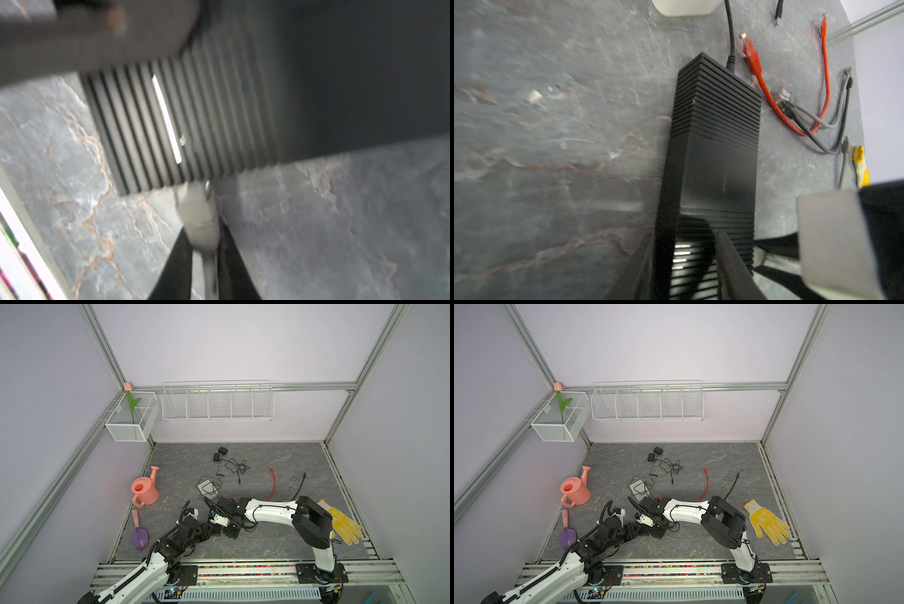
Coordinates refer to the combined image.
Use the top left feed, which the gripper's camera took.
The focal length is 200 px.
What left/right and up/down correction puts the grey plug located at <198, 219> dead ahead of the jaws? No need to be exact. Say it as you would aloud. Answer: left: zero centimetres and up: two centimetres
